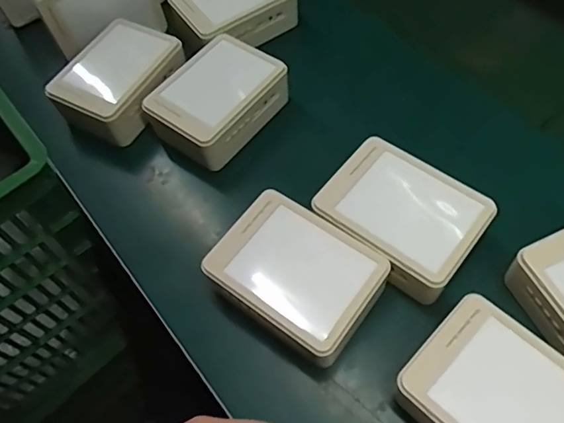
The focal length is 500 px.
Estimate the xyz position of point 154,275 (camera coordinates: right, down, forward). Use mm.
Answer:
(-132, 66, 519)

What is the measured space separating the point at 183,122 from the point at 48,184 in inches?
6.07

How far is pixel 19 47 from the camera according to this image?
79.7cm

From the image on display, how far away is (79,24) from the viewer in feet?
2.221

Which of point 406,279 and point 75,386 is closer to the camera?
point 406,279

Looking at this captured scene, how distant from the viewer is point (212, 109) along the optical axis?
62.9 centimetres

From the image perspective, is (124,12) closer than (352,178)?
No

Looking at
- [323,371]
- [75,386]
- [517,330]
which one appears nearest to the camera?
[517,330]

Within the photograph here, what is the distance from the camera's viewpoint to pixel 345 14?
1.015 m

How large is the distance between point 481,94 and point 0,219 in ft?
3.124

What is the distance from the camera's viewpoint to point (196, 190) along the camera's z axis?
55.5 cm

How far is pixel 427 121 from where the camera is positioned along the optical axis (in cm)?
110.8

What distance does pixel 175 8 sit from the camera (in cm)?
64.4

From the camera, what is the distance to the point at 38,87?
87.2 centimetres

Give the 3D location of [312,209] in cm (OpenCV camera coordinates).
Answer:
(2.9, -0.2, 46.5)

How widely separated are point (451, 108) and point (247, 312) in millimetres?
816

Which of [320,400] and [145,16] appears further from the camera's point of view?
[145,16]

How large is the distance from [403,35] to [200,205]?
2.219ft

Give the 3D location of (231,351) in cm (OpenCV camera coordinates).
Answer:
(-4.7, 13.1, 46.7)

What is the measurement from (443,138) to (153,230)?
0.791 m

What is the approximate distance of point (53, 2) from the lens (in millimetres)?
617

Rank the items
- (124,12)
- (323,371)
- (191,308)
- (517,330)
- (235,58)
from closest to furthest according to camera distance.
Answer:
(517,330)
(323,371)
(191,308)
(235,58)
(124,12)

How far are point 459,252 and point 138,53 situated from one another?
2.238 ft
